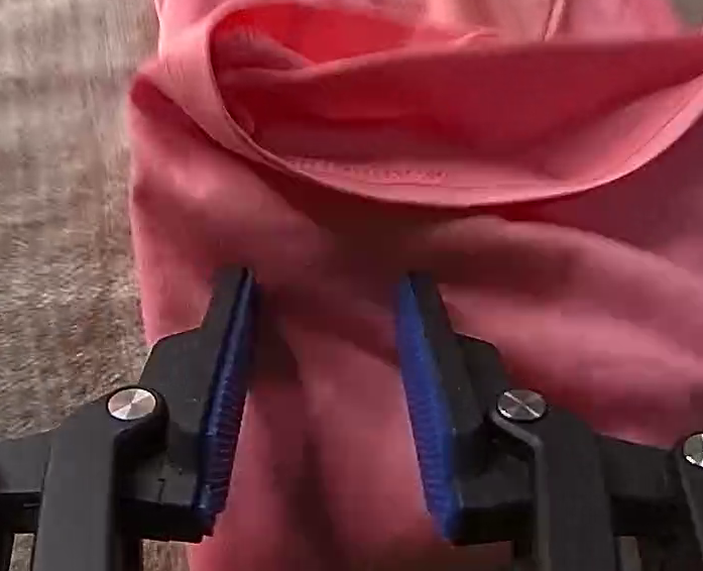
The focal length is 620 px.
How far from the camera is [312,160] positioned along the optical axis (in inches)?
5.07

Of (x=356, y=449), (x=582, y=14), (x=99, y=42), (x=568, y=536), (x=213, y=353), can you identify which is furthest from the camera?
(x=582, y=14)

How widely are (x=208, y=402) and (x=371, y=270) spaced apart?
0.055 m

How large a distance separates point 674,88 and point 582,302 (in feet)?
0.244

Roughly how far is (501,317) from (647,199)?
0.058 m

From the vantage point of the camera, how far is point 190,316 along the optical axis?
122 millimetres

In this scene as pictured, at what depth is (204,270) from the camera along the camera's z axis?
0.122 m

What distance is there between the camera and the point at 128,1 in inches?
5.92

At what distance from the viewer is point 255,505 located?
11.5 centimetres

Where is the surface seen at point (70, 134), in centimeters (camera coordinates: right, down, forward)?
(-6.9, -3.5, 13.8)

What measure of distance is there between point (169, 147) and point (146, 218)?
0.015 meters

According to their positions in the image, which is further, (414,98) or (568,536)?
(414,98)

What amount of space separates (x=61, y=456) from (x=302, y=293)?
0.213ft

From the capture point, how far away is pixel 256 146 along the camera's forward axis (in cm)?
11.9

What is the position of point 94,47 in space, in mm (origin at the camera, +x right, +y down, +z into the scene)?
(-68, -60, 144)

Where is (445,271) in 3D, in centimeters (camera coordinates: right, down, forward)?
(2.0, -0.3, 13.5)

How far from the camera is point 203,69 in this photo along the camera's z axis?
0.112 m

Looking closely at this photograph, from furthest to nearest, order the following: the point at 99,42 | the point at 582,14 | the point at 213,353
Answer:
the point at 582,14 > the point at 99,42 > the point at 213,353

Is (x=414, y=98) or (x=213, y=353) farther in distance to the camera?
(x=414, y=98)

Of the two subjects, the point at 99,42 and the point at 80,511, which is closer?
the point at 80,511

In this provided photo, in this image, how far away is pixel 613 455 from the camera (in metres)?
0.078

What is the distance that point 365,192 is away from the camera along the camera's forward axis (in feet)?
0.413

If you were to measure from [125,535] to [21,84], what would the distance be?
4.79 inches
